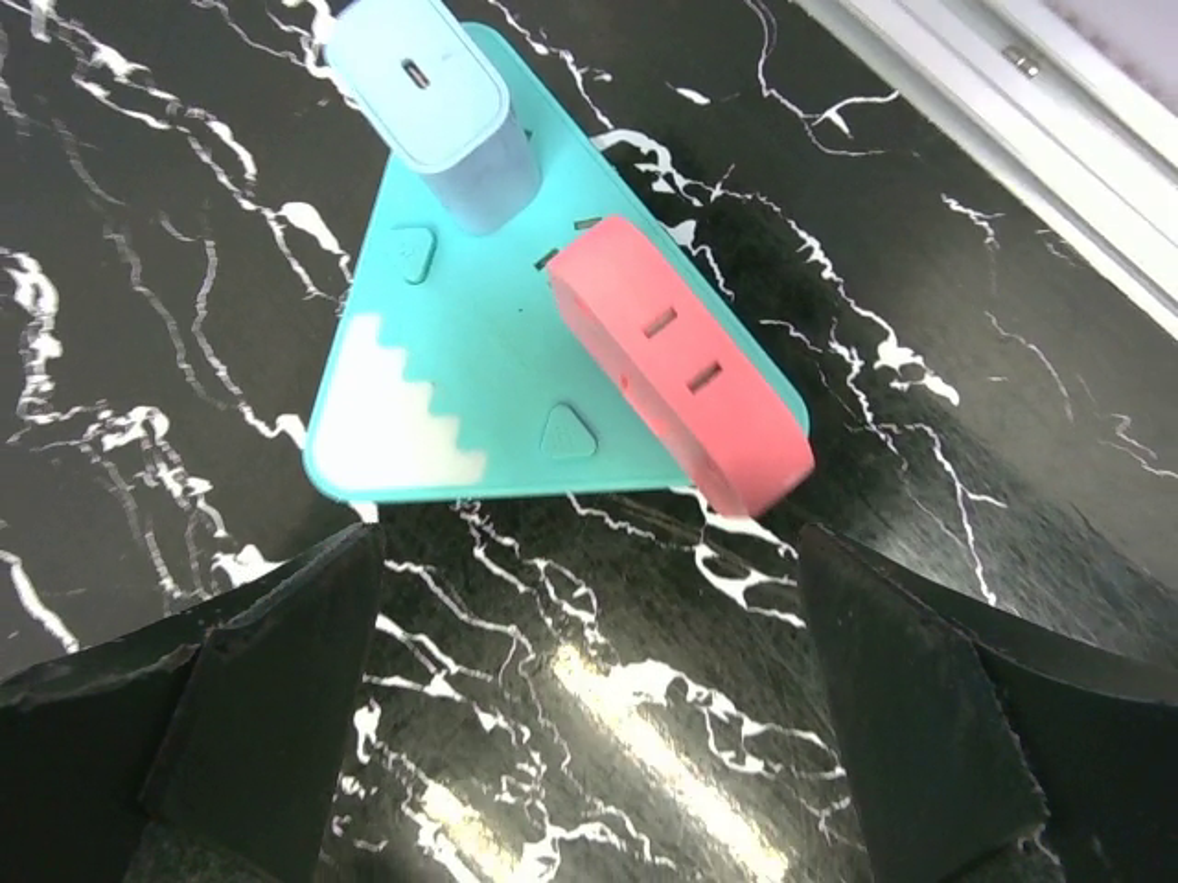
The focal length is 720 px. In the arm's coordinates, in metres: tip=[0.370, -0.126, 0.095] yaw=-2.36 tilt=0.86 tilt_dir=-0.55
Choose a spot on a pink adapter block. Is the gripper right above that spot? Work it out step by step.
Pink adapter block: at (639, 321)
Where the gripper would land: (657, 501)
Error right in the picture ≈ 0.014 m, after correcting for the viewing angle (in raw pixels, the point is left of the landing spot)
Error up in the picture ≈ 0.044 m
Picture right, in the arm's axes = (cos(yaw), sin(yaw)) = (cos(-2.36), sin(-2.36)) = (-0.710, -0.704)
Picture up, in the arm's axes = (-sin(yaw), cos(yaw)) = (0.704, -0.710)
Move = error right × picture right + error up × picture up = 0.014 × (-0.710, -0.704) + 0.044 × (0.704, -0.710) = (0.021, -0.041) m
New position = tip + move = (0.370, -0.126) + (0.021, -0.041) = (0.391, -0.167) m
Distance to move = √(0.021² + (-0.041)²) = 0.046 m
Lined up (within 0.02 m)? 0.046 ≥ 0.02, so no
